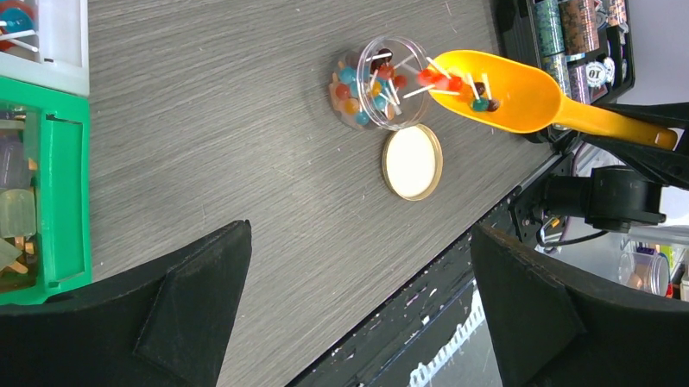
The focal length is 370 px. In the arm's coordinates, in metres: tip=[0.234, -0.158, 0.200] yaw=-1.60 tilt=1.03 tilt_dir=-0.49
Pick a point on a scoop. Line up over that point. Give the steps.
Scoop: at (534, 107)
Where the gripper would land: (223, 204)
Gap right in the picture ≈ 0.231 m
Gap up in the picture ≈ 0.086 m
Picture right, in the arm's axes = (cos(yaw), sin(yaw)) = (cos(-1.60), sin(-1.60)) = (-0.029, -1.000)
Picture up, in the arm's axes = (-sin(yaw), cos(yaw)) = (1.000, -0.029)
Move = gap right × picture right + gap up × picture up = 0.231 × (-0.029, -1.000) + 0.086 × (1.000, -0.029) = (0.079, -0.233) m
New position = tip + move = (0.234, -0.158) + (0.079, -0.233) = (0.313, -0.391) m
Distance to move = √(0.079² + (-0.233)²) = 0.246 m
Lined up to begin with (within 0.02 m)? 0.246 ≥ 0.02, so no
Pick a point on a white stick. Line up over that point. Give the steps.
White stick: at (438, 67)
Where the gripper would land: (223, 204)
Gap right in the picture ≈ 0.152 m
Gap up in the picture ≈ 0.116 m
Picture right, in the arm's axes = (cos(yaw), sin(yaw)) = (cos(-1.60), sin(-1.60)) = (-0.029, -1.000)
Picture up, in the arm's axes = (-sin(yaw), cos(yaw)) = (1.000, -0.029)
Move = gap right × picture right + gap up × picture up = 0.152 × (-0.029, -1.000) + 0.116 × (1.000, -0.029) = (0.112, -0.155) m
New position = tip + move = (0.234, -0.158) + (0.112, -0.155) = (0.346, -0.313) m
Distance to move = √(0.112² + (-0.155)²) = 0.191 m
Lined up to begin with (within 0.02 m)? 0.191 ≥ 0.02, so no
